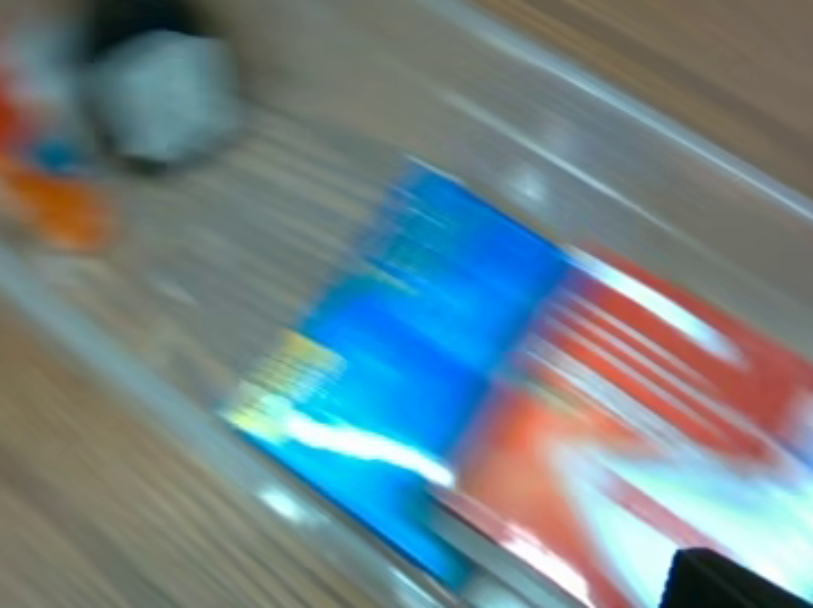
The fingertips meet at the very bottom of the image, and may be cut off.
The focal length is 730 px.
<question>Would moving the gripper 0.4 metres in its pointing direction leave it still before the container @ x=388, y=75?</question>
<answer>nope</answer>
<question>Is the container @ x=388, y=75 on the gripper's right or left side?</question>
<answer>right</answer>
